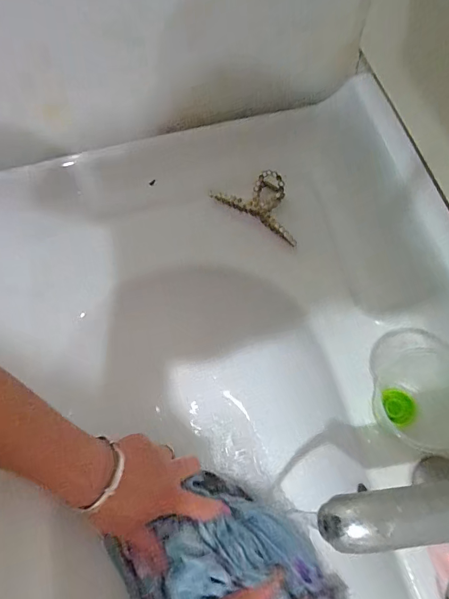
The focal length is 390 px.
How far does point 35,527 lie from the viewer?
1.313 feet

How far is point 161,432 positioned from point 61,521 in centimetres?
13.1

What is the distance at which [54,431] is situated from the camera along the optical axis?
1.048 ft

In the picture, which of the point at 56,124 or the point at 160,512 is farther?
the point at 56,124

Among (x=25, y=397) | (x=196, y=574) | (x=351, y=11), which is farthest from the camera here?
(x=351, y=11)

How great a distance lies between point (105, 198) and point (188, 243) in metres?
0.104

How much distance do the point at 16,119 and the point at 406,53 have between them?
1.457 ft

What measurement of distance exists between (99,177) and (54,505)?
1.150ft

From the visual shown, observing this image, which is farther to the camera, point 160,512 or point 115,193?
point 115,193

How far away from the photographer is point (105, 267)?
0.438m

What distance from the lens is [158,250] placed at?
1.431 feet

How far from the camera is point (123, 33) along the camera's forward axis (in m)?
0.354

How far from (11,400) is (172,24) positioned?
0.355 m

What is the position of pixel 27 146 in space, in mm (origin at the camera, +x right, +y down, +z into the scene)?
(-217, -168, 430)

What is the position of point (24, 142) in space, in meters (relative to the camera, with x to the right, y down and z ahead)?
(-0.218, -0.171, 0.426)

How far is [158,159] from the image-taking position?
434mm

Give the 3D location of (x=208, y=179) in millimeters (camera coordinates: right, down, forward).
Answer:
(-18, -135, 437)

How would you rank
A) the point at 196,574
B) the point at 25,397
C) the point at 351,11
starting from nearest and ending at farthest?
the point at 25,397
the point at 196,574
the point at 351,11

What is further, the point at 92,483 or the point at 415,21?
the point at 415,21

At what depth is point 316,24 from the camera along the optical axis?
0.392 metres

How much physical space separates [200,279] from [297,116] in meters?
0.203

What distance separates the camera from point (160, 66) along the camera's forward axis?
0.390 meters

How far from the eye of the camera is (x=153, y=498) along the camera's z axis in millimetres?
370
